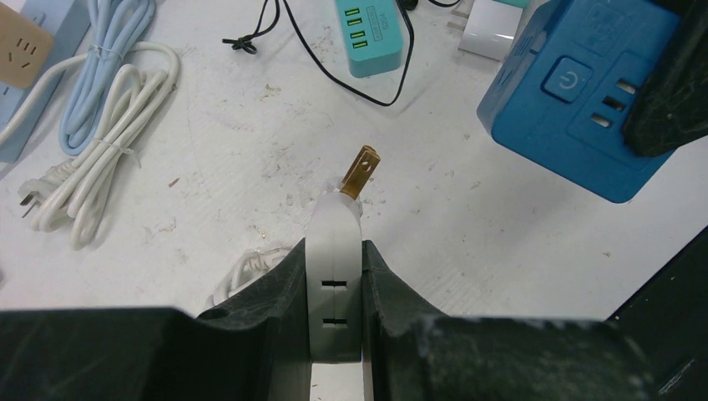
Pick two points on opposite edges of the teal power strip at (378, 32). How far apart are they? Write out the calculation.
Real span ≈ 4.9 cm
Endpoints: (344, 39), (401, 29)
Apparent span = √((401 − 344)² + (39 − 29)²) = 58 px
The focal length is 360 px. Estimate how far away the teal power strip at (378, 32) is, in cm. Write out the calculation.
Depth = focal length × real span ÷ apparent span = 360 × 4.9 ÷ 58 = 30.4 cm
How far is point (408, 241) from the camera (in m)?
0.320
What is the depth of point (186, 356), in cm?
3.3
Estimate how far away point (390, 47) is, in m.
0.307
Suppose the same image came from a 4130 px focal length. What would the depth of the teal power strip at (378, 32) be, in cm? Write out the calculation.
Depth = focal length × real span ÷ apparent span = 4130 × 4.9 ÷ 58 = 348.9 cm
